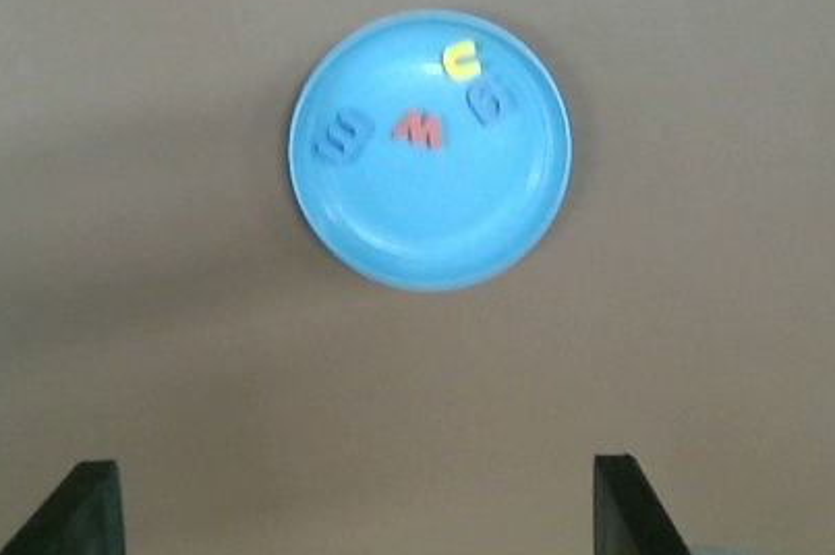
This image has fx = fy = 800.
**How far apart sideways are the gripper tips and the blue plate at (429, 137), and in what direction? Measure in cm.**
It's 2.7 centimeters to the right.

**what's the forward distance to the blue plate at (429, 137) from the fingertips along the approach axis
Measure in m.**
0.423 meters along the approach axis.

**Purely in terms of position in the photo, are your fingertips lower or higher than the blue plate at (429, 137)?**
The fingertips are lower in the photo.

